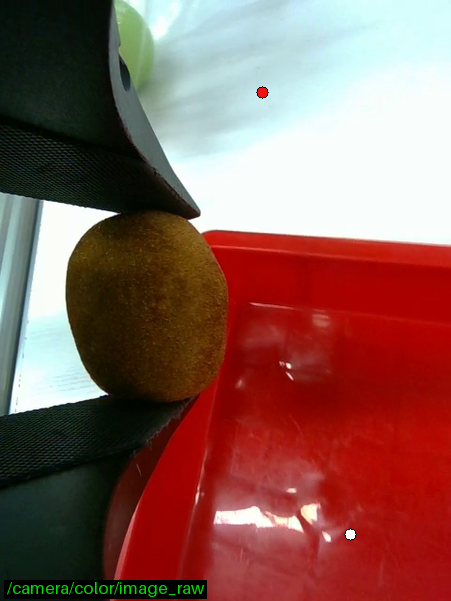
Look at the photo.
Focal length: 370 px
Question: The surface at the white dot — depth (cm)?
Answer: 21.7 centimetres

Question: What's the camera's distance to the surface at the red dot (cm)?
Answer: 34.9 centimetres

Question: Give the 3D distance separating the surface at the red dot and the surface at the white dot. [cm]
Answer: 36.8 centimetres

